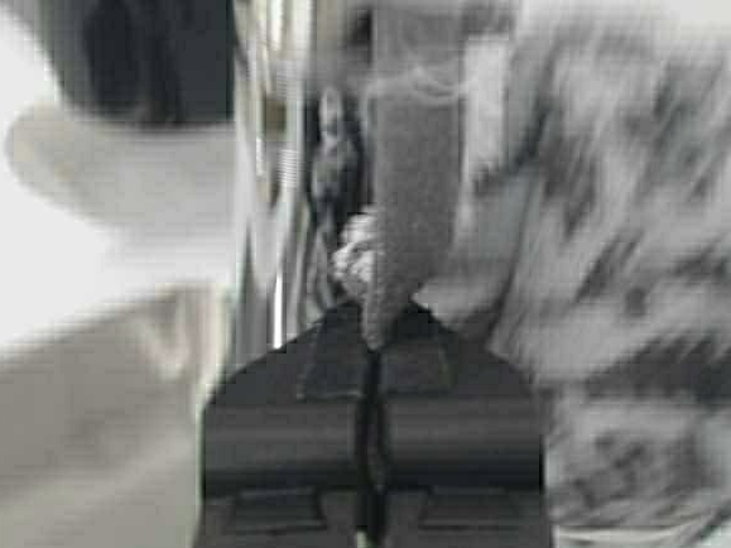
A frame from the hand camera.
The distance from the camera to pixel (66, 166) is 20 inches.
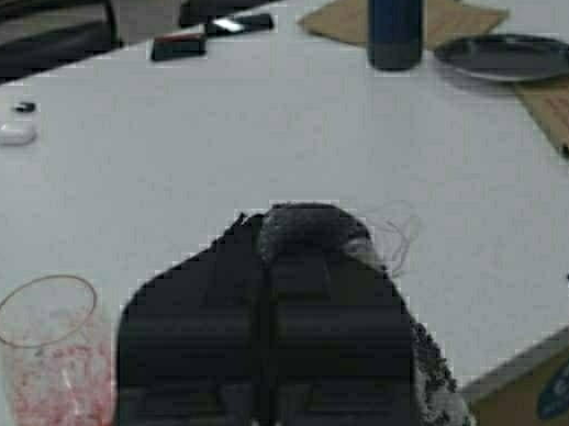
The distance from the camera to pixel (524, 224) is 30 inches.
